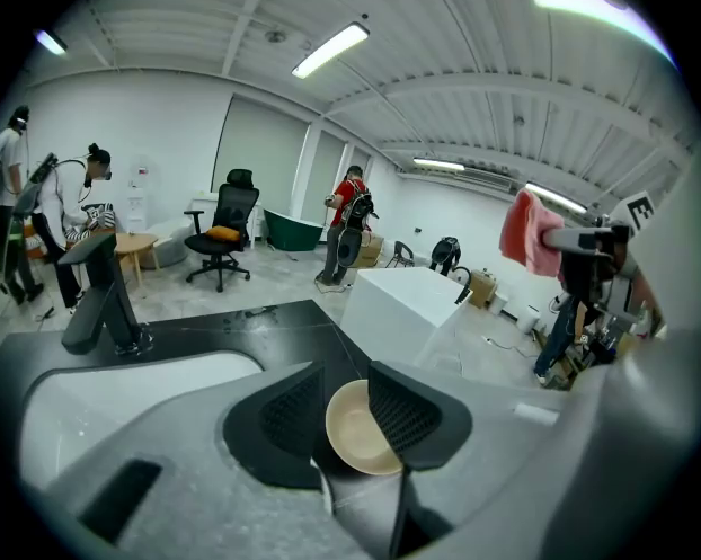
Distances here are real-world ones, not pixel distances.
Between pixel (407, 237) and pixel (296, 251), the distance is 3.383 meters.
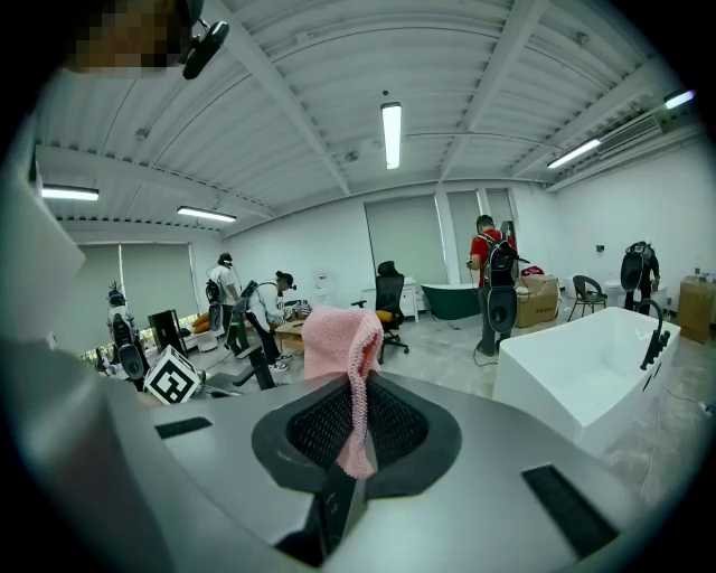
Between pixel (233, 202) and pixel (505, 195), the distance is 5.601 meters.
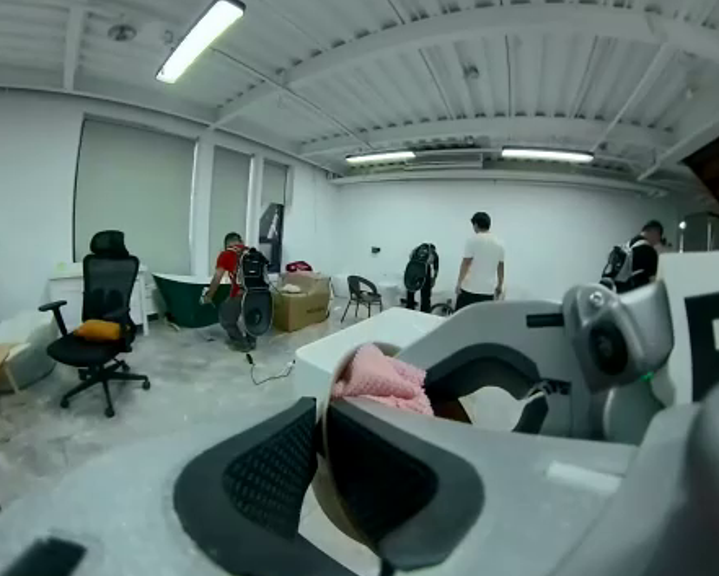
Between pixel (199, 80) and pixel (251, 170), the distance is 1.754 meters.
